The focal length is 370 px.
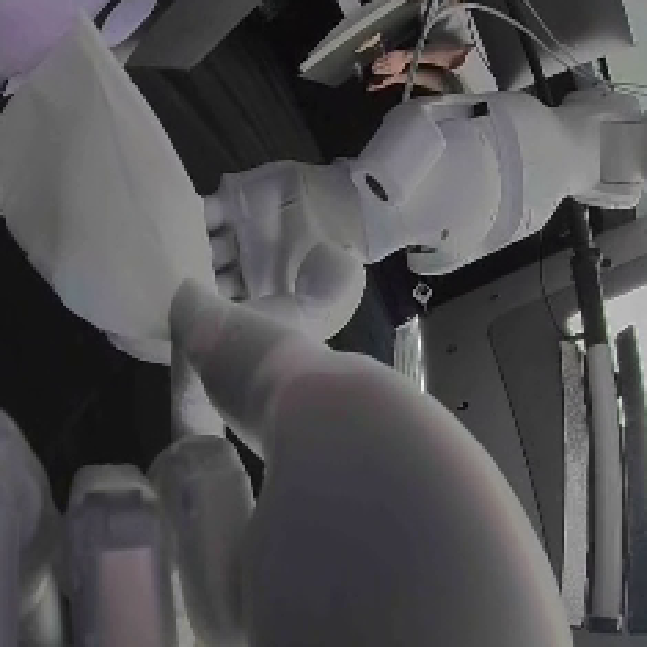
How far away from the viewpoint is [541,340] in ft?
7.515

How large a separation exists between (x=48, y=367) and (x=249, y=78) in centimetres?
180.6

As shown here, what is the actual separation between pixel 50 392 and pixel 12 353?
0.078 meters

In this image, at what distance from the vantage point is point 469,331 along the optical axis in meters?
2.796

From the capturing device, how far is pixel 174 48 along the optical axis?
520 mm

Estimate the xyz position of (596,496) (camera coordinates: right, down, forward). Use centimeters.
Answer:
(39.5, 17.0, 42.8)

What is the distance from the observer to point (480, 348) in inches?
101.81

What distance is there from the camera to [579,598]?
0.362m

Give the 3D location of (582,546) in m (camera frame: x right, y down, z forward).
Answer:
(0.360, 0.215, 0.398)

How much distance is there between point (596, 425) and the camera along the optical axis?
18.75 inches

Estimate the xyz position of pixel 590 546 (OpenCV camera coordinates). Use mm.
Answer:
(376, 216, 397)

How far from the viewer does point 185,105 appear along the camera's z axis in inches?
47.54

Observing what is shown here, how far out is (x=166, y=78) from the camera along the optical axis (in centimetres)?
114.5

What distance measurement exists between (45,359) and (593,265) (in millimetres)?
924

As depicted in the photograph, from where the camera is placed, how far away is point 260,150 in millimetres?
1689
